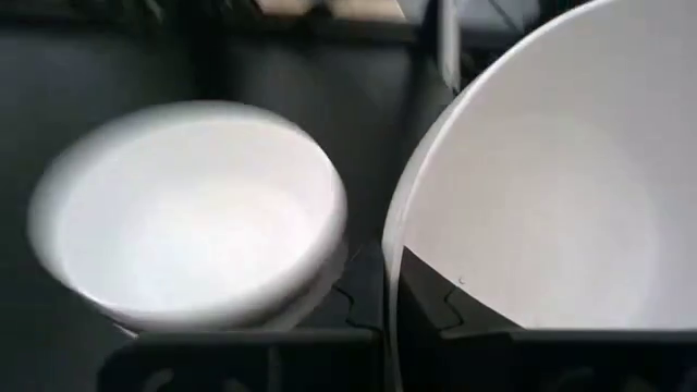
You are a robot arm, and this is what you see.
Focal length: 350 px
What is the distance between the camera and the point at [610, 103]? Roughly is fine. -> 0.13 m
Can you tell how far the point at [513, 277] is from the camera? Roughly is fine. -> 0.14 m
Depth reading at the point at [574, 121]? Roughly is fine. -> 0.13 m
